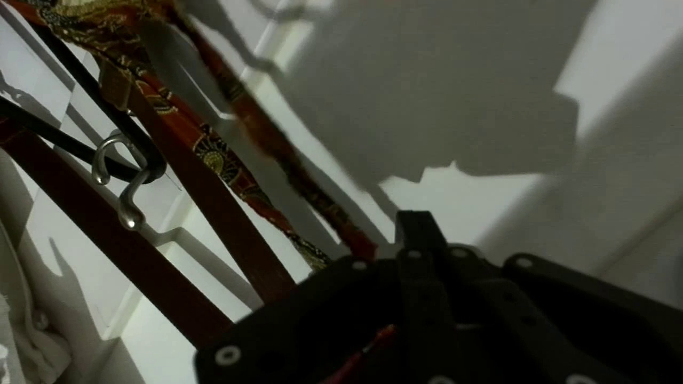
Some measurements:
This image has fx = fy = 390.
Prompt: between the point at x=78, y=134 and the point at x=479, y=155 which is further from camera
Reply in plain English.
Response: The point at x=78, y=134 is farther.

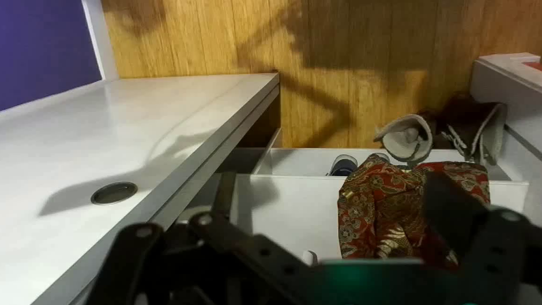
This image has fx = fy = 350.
Prompt: between the point at x=187, y=69 and the point at x=114, y=178 which is further from camera
Reply in plain English.
Response: The point at x=187, y=69 is farther.

